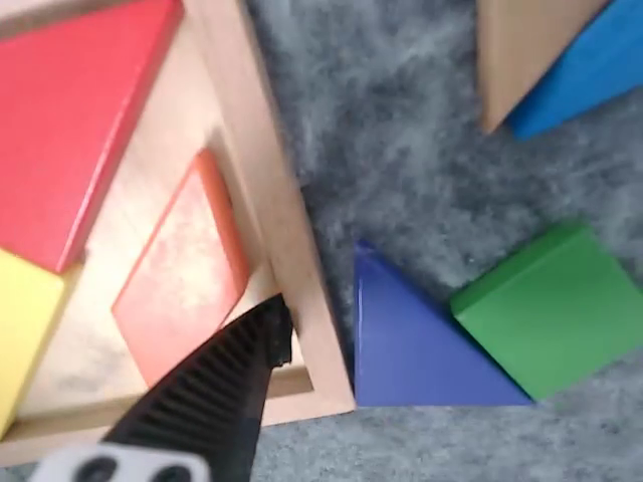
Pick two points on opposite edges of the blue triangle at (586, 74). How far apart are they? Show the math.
Real size ~ 1.2 cm
Edges: (564, 53), (609, 97)
Apparent size = sqrt((609 - 564)**2 + (97 - 53)**2) = 63 px
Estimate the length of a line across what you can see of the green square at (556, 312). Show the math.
Real size ~ 3.5 cm
Edges: (493, 356), (621, 269)
Apparent size = sqrt((621 - 493)**2 + (356 - 269)**2) = 155 px
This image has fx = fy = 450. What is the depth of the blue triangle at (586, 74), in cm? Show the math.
Distance from the camera = focal length * real size / apparent size = 450 * 1.2 / 63 = 8.6 cm
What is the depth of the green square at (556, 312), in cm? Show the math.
Distance from the camera = focal length * real size / apparent size = 450 * 3.5 / 155 = 10.2 cm
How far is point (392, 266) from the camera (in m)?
0.109
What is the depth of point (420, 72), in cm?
8.9
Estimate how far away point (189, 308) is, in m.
0.111
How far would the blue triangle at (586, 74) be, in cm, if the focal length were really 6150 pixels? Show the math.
Distance from the camera = focal length * real size / apparent size = 6150 * 1.2 / 63 = 117.1 cm
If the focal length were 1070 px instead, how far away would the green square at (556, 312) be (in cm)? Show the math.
Distance from the camera = focal length * real size / apparent size = 1070 * 3.5 / 155 = 24.2 cm
